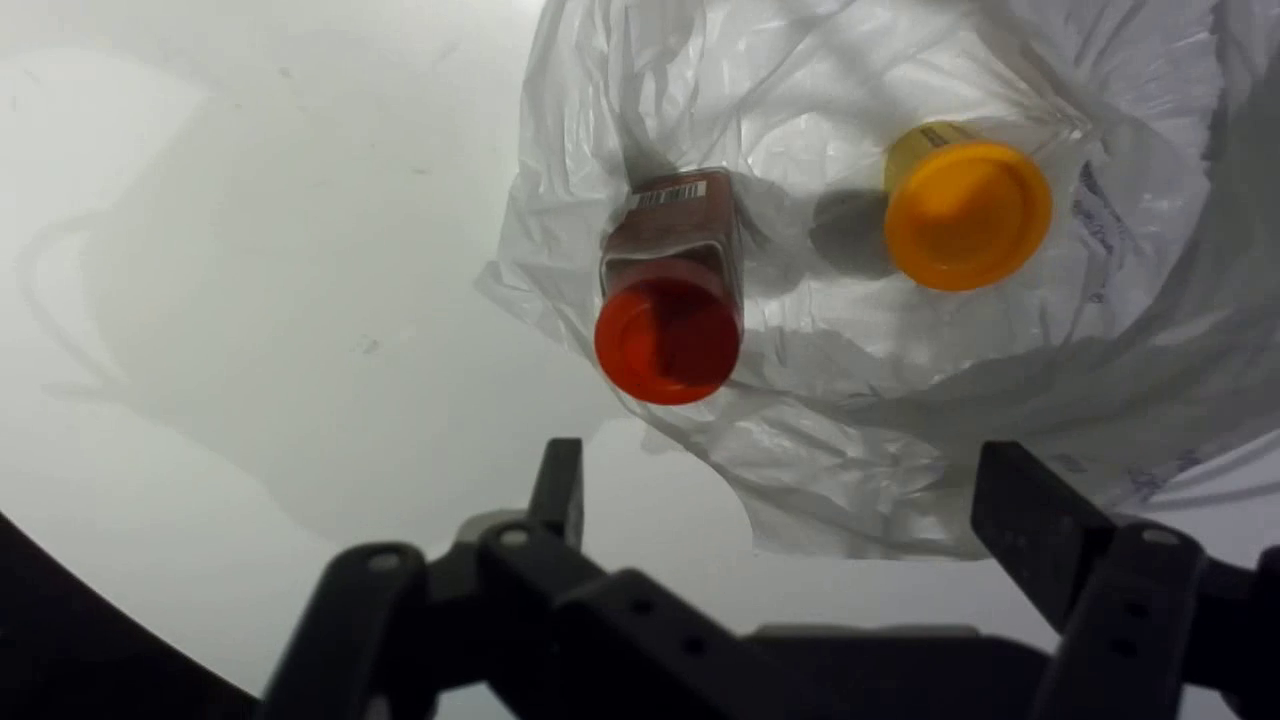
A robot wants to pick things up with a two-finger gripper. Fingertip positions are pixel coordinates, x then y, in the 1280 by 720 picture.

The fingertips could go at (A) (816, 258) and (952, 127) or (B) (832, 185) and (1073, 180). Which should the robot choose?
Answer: B

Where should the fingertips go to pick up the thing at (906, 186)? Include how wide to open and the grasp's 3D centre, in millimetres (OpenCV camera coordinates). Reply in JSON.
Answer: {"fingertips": [[863, 260], [1040, 124]], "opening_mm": 73, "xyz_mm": [110, -61, 265]}

